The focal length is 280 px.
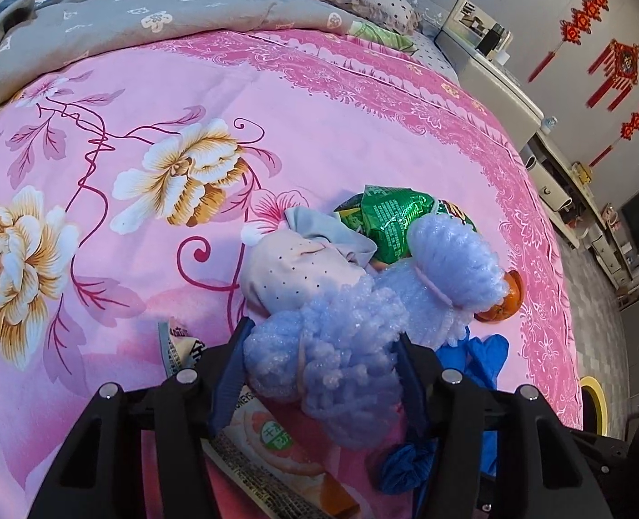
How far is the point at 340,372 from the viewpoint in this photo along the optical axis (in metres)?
0.097

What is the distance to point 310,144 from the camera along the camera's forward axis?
0.217 metres

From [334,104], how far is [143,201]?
219 millimetres

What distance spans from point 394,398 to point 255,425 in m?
0.053

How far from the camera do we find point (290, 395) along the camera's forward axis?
0.102 meters

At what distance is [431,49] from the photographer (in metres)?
0.928

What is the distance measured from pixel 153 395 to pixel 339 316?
0.243ft

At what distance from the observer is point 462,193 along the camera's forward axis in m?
0.262

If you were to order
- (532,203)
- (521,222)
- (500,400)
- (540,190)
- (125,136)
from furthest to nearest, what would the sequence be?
(540,190)
(532,203)
(521,222)
(125,136)
(500,400)

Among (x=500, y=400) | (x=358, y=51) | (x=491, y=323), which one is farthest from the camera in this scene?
(x=358, y=51)

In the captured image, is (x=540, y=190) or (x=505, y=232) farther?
(x=540, y=190)

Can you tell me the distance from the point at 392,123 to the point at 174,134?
23.3cm

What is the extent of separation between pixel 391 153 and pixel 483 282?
17.8 centimetres

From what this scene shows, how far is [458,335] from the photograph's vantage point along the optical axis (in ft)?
0.476

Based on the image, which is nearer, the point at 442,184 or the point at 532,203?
the point at 442,184

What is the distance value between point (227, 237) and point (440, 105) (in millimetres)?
421

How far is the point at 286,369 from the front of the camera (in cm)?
9.9

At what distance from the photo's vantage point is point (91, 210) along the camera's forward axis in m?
0.126

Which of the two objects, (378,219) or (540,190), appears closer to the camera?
(378,219)

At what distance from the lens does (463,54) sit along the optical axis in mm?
818

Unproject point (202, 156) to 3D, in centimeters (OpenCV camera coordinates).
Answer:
(-7.9, -6.8, 16.7)

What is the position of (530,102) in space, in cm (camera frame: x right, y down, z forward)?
(91.8, -66.9, 80.2)

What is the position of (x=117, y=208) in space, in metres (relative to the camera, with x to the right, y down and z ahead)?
(-0.121, -0.029, 0.133)
